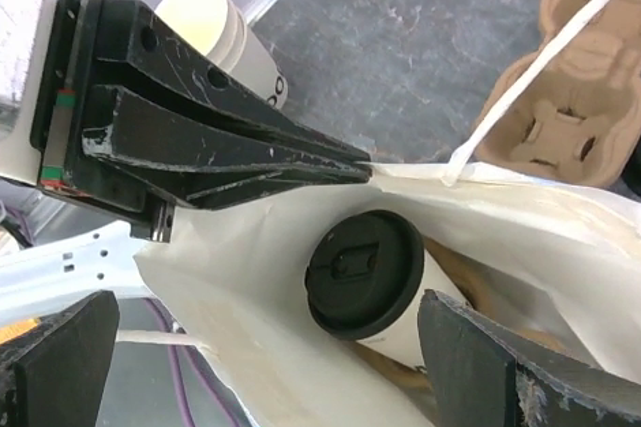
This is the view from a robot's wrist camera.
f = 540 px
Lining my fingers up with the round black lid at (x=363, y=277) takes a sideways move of 5.8 centimeters right.
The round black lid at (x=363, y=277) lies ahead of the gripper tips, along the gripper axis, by 11.1 centimeters.
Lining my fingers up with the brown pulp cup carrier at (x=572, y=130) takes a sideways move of 23.8 centimeters right.
